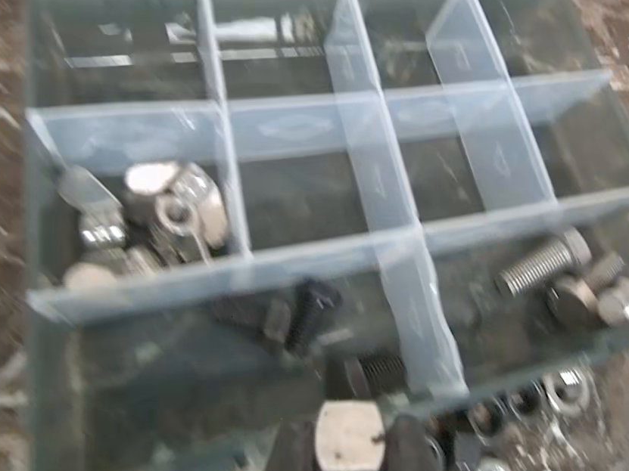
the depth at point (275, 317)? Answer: approx. 8.9 inches
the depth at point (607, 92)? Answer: approx. 10.9 inches
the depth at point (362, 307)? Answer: approx. 10.2 inches
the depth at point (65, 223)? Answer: approx. 9.1 inches
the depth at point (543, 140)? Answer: approx. 12.3 inches
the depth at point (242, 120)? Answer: approx. 8.9 inches
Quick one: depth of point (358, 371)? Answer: approx. 8.9 inches
